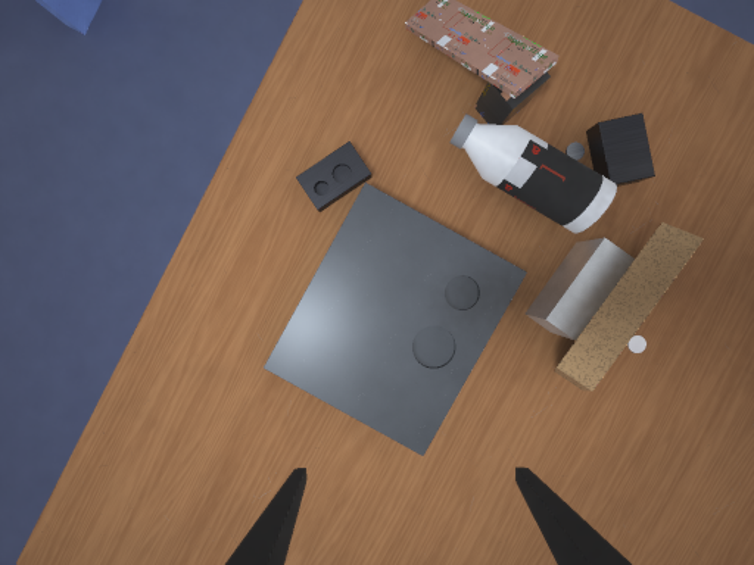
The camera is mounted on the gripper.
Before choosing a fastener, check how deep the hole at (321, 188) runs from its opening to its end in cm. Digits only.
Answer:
1
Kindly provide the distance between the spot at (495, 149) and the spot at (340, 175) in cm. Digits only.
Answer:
15
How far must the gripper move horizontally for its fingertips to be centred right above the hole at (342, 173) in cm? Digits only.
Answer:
18
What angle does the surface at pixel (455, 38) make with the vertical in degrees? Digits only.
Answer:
65
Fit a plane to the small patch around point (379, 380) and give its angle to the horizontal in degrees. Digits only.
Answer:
0
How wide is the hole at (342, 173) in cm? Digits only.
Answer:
2
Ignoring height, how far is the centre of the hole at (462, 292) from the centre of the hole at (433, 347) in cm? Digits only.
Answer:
6
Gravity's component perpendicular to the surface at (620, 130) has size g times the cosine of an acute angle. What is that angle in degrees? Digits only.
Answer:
0
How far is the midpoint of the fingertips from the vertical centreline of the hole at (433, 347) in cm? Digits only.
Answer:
5
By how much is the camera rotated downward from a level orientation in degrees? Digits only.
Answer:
89
